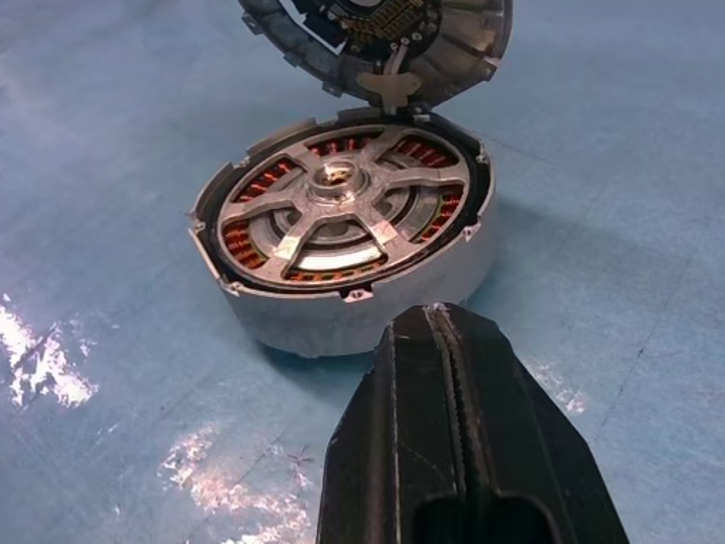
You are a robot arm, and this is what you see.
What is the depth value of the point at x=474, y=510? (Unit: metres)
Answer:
0.061 m
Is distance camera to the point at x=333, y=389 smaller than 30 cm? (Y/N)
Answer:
Y
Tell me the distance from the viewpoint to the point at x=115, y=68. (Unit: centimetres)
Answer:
38.6 cm
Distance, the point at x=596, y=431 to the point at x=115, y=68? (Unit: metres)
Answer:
0.382 m
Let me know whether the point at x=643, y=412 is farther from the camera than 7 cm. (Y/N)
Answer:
Y
